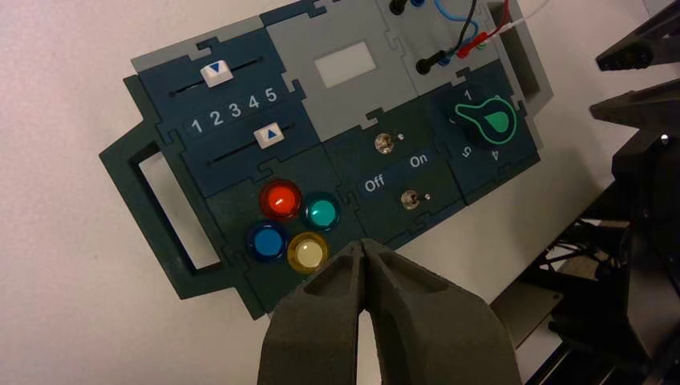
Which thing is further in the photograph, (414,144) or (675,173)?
(675,173)

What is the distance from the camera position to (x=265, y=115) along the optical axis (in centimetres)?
26.8

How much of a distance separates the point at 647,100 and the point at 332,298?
21.3 centimetres

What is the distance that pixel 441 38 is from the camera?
315 mm

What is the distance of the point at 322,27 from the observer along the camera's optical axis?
0.28 metres

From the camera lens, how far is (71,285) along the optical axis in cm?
30.0

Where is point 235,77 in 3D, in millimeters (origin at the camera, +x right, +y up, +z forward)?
(-78, 88, 262)

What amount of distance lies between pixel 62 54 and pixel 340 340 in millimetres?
368

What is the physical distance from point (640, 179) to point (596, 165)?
5.09 inches

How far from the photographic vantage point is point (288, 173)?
0.27m

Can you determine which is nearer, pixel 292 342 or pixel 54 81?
pixel 292 342

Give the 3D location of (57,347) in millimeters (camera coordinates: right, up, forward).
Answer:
(-242, -133, 297)

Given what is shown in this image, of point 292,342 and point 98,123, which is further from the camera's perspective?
point 98,123

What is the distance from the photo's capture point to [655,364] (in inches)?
14.39

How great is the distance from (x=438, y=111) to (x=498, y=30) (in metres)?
0.08

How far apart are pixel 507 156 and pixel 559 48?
247mm

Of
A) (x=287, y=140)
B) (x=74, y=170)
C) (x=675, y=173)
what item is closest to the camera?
(x=287, y=140)

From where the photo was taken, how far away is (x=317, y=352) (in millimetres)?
69

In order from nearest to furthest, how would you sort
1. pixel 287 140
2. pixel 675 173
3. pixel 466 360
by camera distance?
pixel 466 360 → pixel 287 140 → pixel 675 173

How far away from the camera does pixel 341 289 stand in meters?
0.09

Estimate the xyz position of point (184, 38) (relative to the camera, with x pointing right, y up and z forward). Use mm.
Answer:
(-147, 149, 330)

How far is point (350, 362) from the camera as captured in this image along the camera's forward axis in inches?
2.71

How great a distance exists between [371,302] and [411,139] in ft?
0.69
